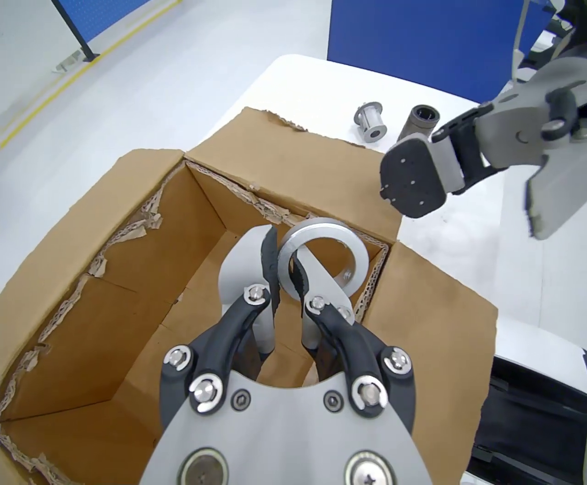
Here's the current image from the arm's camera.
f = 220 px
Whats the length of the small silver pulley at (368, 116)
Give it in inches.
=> 3.0 inches
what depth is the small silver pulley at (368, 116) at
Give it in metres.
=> 0.423 metres
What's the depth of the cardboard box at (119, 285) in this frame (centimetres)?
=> 22.7 centimetres
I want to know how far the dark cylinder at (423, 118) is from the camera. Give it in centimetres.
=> 39.6 centimetres
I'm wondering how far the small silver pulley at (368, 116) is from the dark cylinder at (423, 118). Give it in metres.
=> 0.100 metres
